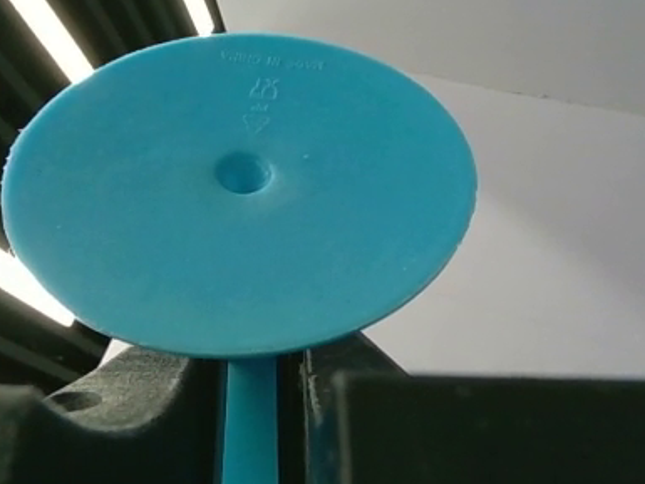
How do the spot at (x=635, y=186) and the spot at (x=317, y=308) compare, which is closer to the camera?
The spot at (x=317, y=308) is the nearer one.
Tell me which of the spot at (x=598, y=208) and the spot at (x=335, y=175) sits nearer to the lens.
It looks like the spot at (x=335, y=175) is nearer.
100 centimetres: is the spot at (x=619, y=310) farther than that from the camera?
no
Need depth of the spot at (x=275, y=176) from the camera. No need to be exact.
11 centimetres, roughly.
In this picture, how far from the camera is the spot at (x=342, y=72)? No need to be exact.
Approximately 12 centimetres.
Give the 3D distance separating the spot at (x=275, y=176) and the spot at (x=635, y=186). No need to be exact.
Straight line: 78 centimetres.
